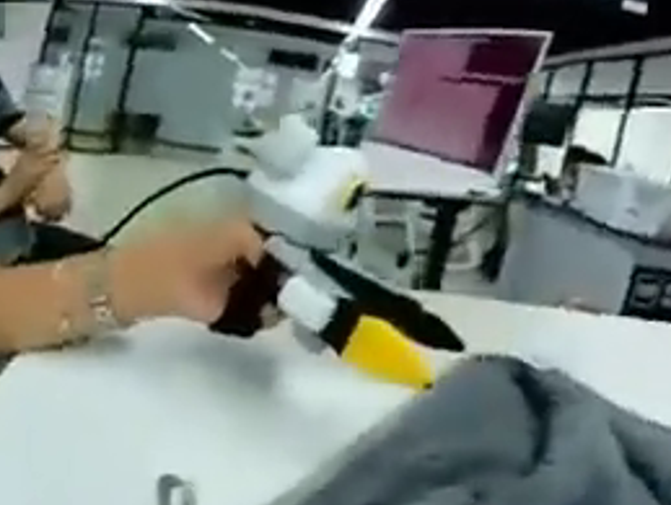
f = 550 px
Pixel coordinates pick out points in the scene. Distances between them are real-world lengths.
The direct distance between pixel x=553, y=247 and pixel x=664, y=146 works out to 247cm.
Measured from the camera, pixel x=553, y=247 sits behind pixel x=104, y=454 by 229cm.
Given pixel x=115, y=252 and pixel x=174, y=472, the farther one from the lens is pixel x=115, y=252.
For pixel x=172, y=270 versus pixel x=488, y=110, closer to the camera is pixel x=172, y=270.
